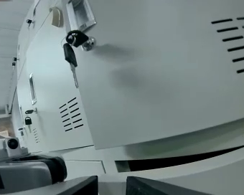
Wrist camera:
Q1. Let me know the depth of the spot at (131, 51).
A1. roughly 111 mm

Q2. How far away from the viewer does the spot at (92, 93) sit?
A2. roughly 131 mm

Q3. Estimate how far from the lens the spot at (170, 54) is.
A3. roughly 95 mm

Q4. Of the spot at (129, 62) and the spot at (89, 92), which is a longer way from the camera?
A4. the spot at (89, 92)

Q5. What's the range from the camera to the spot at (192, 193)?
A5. roughly 48 mm

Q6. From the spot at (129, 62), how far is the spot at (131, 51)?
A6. roughly 12 mm

